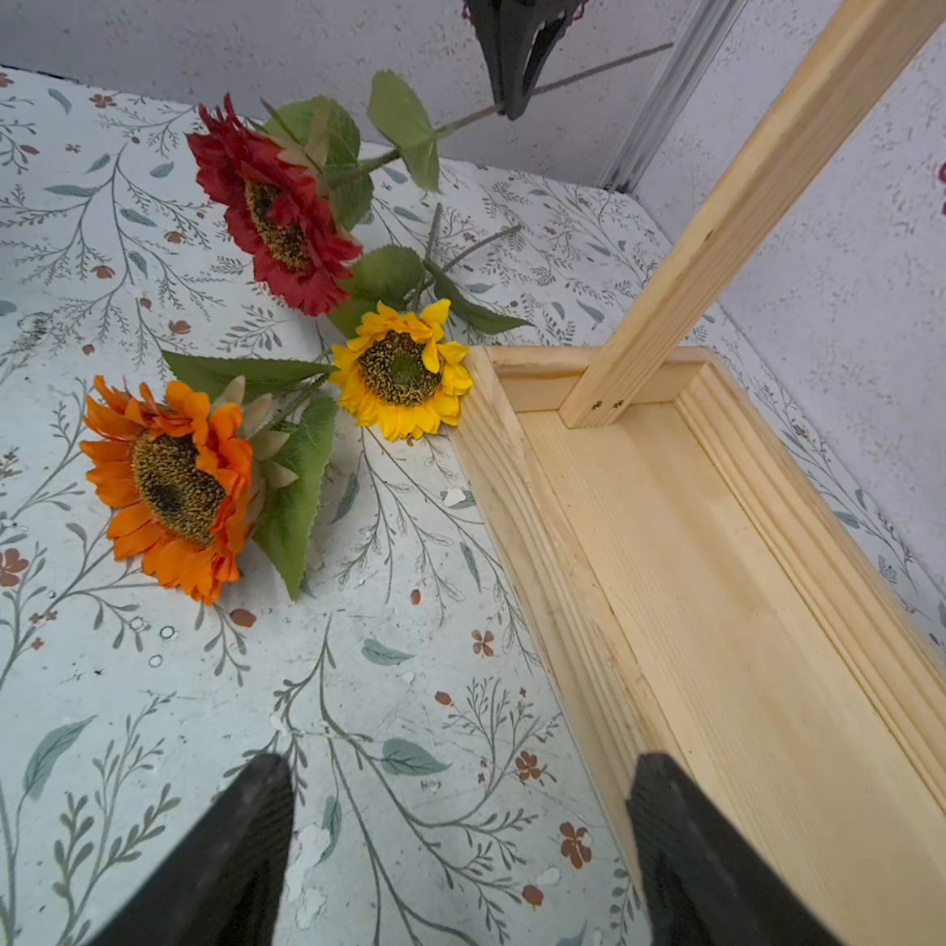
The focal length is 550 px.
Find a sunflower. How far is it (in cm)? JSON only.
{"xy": [399, 376], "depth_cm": 33.5}
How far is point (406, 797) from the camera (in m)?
0.236
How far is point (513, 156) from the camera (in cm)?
70.1
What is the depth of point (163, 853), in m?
0.198
